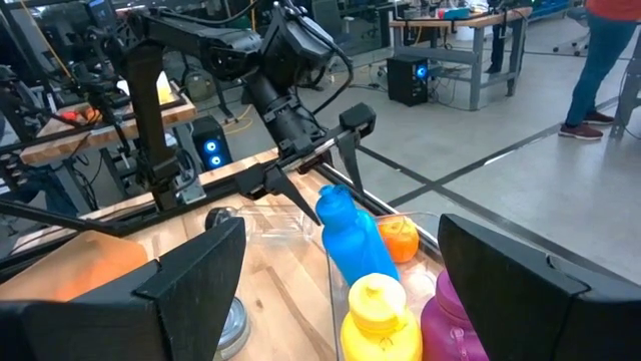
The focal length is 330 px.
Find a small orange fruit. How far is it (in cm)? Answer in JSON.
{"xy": [400, 237], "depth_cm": 52.3}
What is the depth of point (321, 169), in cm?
84.7
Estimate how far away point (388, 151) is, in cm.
285.8
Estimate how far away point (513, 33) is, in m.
2.998
